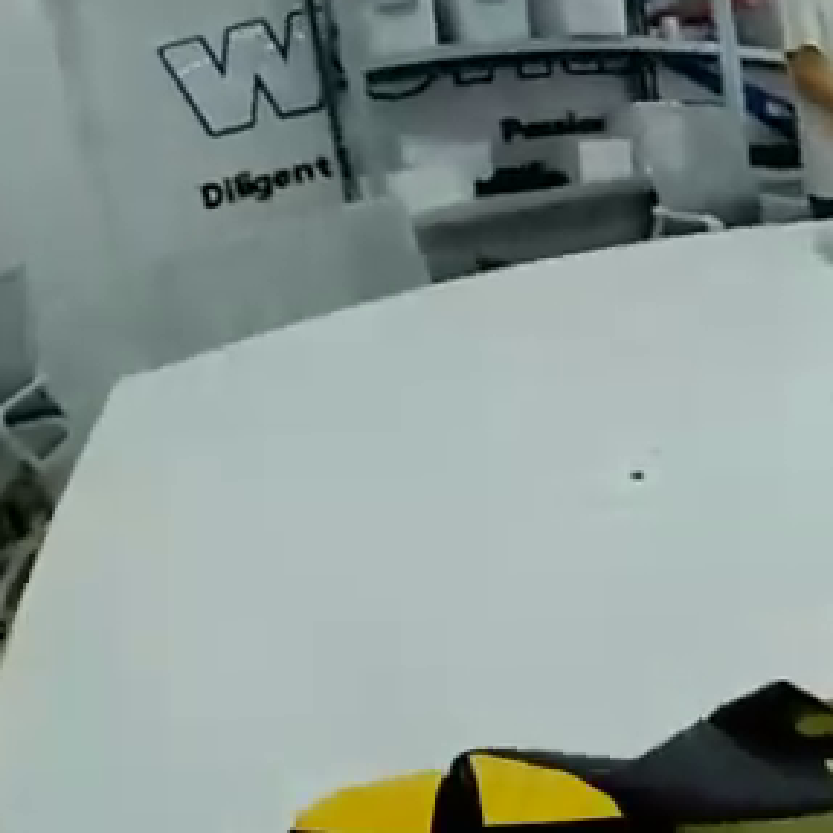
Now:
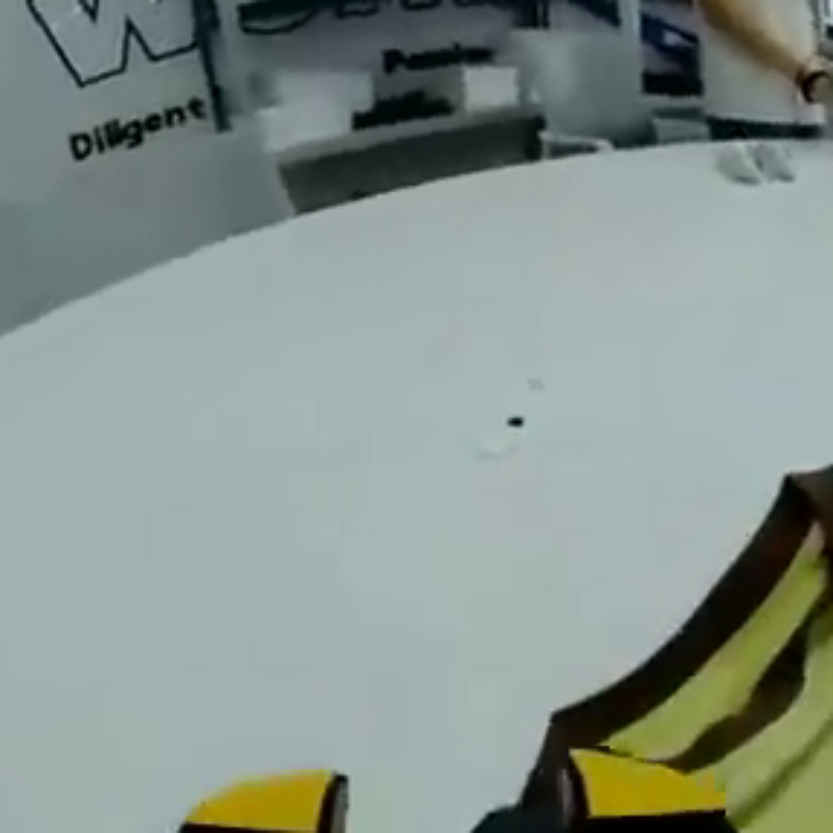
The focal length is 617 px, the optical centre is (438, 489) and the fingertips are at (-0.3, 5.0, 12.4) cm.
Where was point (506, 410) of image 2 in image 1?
[627, 464]
